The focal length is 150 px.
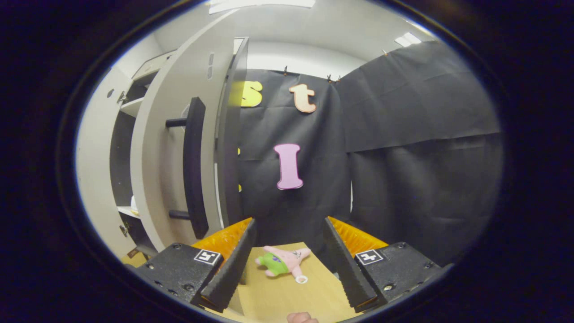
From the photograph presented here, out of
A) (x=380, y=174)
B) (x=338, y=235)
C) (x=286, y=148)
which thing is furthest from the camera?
(x=286, y=148)

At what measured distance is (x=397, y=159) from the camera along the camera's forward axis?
57.0 cm

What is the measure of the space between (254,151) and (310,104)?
0.540 m

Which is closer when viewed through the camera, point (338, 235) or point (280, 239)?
point (338, 235)

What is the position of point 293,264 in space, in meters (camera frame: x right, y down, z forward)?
(0.022, 0.476, 0.476)

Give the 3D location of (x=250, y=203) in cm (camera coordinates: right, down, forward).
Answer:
(-22.9, 26.2, 81.1)

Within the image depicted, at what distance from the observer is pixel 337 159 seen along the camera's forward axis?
938 mm

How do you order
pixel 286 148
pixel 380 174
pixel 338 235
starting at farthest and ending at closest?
pixel 286 148 > pixel 380 174 > pixel 338 235

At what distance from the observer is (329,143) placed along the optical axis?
93.6 cm

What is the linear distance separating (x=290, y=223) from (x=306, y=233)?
152 millimetres

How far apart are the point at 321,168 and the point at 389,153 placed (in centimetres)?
44.3

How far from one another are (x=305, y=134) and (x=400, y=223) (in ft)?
2.724

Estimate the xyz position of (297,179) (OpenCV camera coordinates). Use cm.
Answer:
(5.3, 9.6, 86.9)

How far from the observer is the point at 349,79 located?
32.39 inches

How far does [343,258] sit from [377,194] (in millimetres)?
812

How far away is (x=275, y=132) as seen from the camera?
86.6cm

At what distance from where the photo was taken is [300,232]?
0.870 meters

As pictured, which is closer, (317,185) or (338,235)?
(338,235)

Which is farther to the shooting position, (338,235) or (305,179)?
(305,179)

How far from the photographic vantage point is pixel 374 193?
0.736 m

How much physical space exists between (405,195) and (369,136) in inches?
17.36

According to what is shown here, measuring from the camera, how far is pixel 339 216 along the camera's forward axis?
0.924 metres

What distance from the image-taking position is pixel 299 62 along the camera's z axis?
37.41 inches
